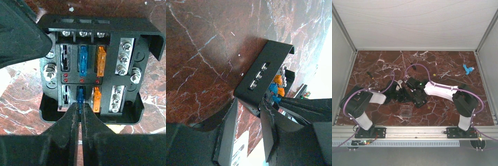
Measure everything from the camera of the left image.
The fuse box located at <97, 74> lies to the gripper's right.
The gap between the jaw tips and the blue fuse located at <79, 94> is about 0.01 m.
